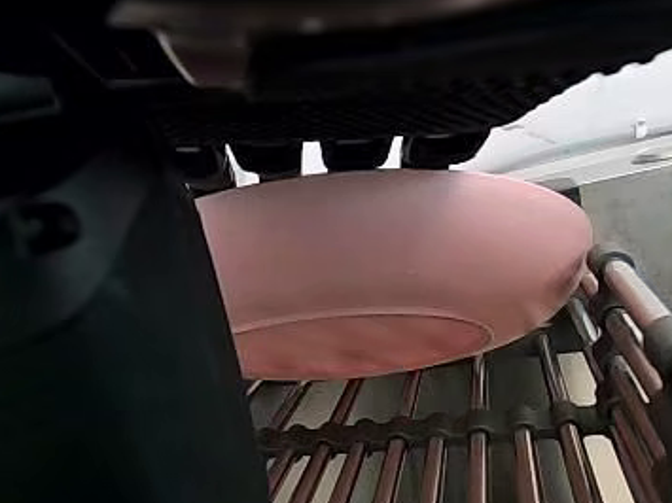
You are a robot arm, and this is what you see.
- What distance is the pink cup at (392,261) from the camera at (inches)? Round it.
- 5 inches
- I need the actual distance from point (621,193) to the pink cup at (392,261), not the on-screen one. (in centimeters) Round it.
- 21 centimeters
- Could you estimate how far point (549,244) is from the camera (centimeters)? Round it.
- 13 centimeters
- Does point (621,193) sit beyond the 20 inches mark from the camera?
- no
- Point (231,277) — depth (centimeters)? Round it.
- 12 centimeters
